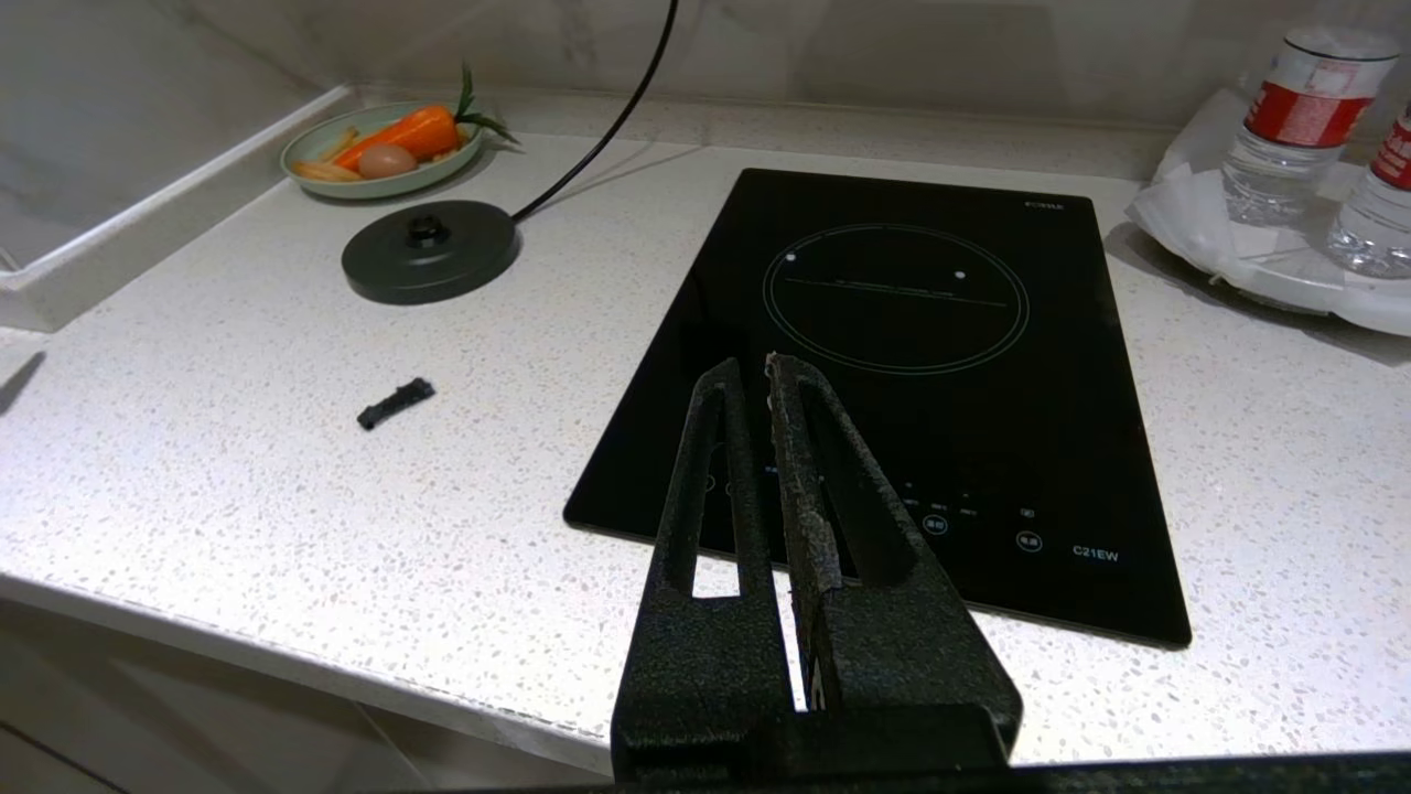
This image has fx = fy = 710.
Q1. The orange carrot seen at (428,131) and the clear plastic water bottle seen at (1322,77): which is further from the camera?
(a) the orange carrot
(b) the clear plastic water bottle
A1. a

